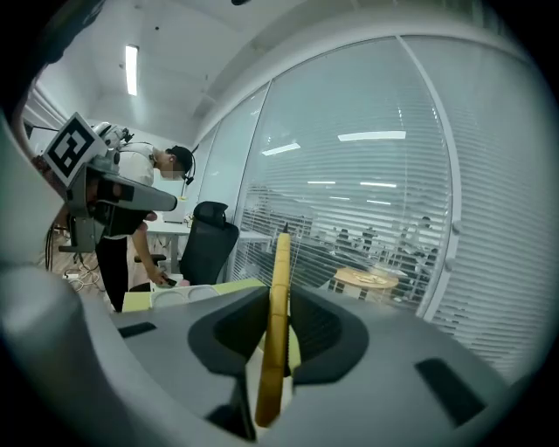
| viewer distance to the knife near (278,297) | 10 centimeters |
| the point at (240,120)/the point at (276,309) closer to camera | the point at (276,309) |
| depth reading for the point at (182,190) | 296 centimeters |
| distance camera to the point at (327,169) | 50 centimeters |
